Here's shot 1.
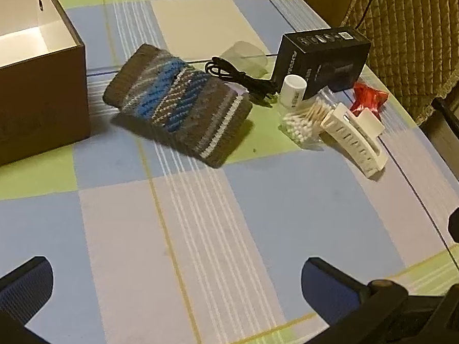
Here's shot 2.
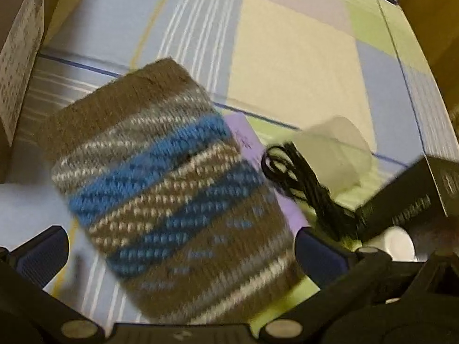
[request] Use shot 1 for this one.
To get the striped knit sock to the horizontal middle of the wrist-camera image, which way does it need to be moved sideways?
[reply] right
